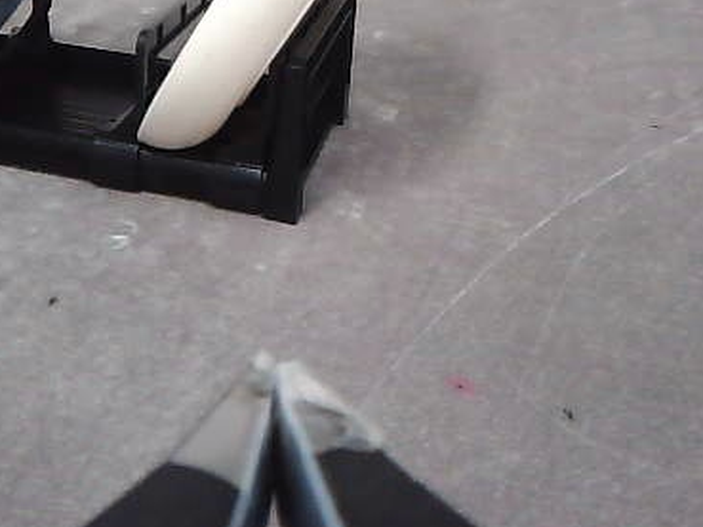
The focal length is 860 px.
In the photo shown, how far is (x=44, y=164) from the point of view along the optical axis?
1.317 feet

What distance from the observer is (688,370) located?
32.9 cm

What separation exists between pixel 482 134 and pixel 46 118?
0.234 metres

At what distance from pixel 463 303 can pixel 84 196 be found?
0.589ft

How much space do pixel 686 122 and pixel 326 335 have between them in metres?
0.285

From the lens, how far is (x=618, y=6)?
25.92 inches

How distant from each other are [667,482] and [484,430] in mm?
57

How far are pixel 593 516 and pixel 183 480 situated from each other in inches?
8.22

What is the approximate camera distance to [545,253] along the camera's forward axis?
1.253 ft

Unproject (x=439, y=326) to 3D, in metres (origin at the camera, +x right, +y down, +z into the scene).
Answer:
(0.034, 0.024, 0.338)

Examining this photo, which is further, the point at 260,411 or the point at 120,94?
the point at 120,94

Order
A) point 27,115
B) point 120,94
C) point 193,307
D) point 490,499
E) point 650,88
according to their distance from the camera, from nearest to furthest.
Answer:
point 490,499, point 193,307, point 27,115, point 120,94, point 650,88

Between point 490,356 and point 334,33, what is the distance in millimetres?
172

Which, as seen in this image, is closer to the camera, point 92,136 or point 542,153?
point 92,136

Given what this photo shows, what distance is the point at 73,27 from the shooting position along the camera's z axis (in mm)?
561

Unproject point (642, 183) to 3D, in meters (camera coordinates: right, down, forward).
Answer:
(0.143, -0.040, 0.439)

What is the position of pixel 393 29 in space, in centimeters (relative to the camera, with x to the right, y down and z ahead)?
(2.9, -16.2, 59.2)

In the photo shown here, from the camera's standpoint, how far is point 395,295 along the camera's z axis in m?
0.351

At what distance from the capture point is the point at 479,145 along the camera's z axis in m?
0.460

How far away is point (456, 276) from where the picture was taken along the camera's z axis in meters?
0.364

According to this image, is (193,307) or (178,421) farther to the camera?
(193,307)

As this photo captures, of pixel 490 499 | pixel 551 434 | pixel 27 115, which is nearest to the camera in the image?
pixel 490 499

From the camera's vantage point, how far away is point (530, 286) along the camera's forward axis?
36.3 centimetres
